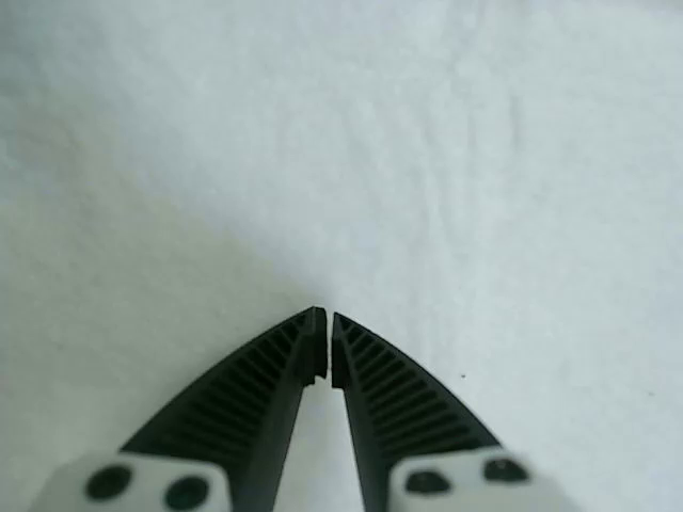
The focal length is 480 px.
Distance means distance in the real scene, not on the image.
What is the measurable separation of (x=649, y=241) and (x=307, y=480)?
114mm

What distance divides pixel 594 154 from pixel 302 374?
0.315ft

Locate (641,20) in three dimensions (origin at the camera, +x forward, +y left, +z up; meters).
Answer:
(0.127, -0.076, 0.062)

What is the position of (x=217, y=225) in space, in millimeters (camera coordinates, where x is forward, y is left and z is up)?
(124, 35, 8)

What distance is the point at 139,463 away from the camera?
0.245 ft

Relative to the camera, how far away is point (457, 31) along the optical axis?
4.87 inches

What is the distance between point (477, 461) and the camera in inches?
3.03

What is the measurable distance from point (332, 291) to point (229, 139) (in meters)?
0.047

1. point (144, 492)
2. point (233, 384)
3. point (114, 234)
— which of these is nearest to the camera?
point (144, 492)

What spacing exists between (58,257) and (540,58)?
0.134 meters

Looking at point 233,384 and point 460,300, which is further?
point 460,300

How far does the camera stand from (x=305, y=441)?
13.1cm

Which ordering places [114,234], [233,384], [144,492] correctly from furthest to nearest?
[114,234], [233,384], [144,492]

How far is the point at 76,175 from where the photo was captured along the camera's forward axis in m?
0.120

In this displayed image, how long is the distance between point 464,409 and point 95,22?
122mm

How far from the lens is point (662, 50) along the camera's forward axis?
0.128m

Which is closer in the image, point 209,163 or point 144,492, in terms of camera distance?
point 144,492

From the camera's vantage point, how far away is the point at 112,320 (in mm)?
124

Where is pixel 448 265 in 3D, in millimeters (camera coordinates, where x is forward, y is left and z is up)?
(129, -26, -2)

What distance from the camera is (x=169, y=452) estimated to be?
0.080m

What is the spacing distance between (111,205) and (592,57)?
0.426 ft

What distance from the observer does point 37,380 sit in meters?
0.124
